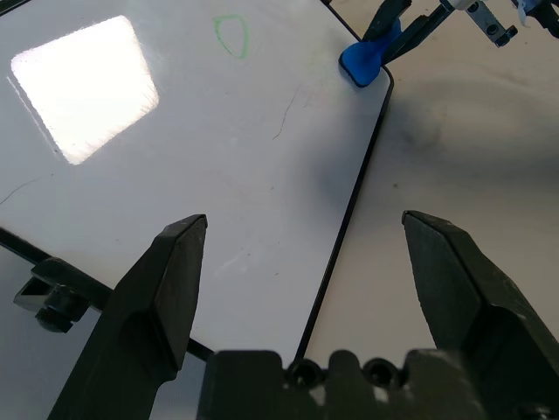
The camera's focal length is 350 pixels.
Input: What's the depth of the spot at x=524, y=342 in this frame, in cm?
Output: Approximately 7.2 centimetres.
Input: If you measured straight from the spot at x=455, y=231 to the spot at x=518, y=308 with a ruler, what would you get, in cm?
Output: About 3.0 centimetres, straight-line.
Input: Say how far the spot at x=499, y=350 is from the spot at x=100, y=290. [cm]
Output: The distance is about 10.0 centimetres.
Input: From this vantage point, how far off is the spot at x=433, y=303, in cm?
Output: 10.0 centimetres from the camera.
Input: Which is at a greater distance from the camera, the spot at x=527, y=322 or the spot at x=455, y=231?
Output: The spot at x=455, y=231 is the more distant one.
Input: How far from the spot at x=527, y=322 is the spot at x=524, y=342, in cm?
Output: 0.4 centimetres
